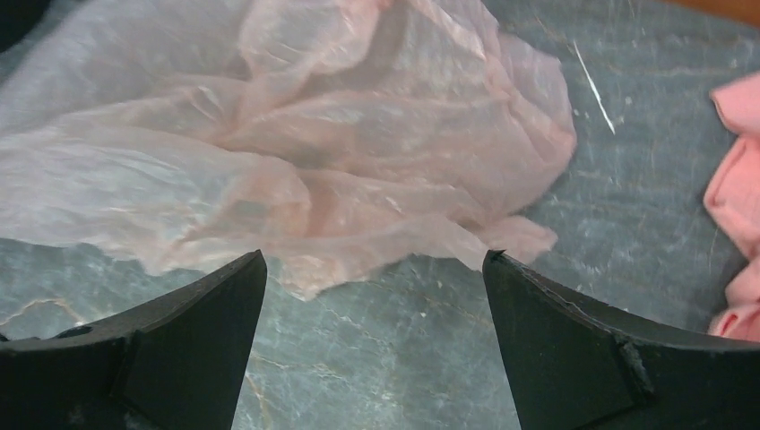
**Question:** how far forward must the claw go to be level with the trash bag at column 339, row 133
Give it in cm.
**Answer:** 10.3 cm.

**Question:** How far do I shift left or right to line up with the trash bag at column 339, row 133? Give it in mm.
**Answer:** That's 22 mm left.

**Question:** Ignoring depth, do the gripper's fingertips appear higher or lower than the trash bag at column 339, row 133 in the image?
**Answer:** In the image, the gripper's fingertips appear lower than the trash bag at column 339, row 133.

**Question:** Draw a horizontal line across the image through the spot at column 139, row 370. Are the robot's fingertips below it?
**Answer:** No.

